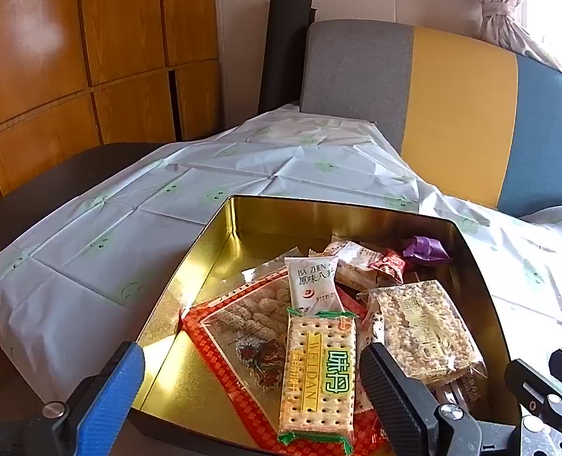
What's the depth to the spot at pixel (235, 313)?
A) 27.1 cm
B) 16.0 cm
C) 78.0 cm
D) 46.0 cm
A
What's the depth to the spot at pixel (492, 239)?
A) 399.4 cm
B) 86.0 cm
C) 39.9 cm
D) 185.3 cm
C
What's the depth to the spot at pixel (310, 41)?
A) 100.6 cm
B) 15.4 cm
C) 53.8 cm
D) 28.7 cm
A
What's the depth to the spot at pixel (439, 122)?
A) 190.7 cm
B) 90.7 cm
B
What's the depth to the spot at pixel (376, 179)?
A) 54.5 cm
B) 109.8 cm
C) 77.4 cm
A
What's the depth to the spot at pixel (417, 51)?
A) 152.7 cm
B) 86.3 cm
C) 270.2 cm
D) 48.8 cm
B
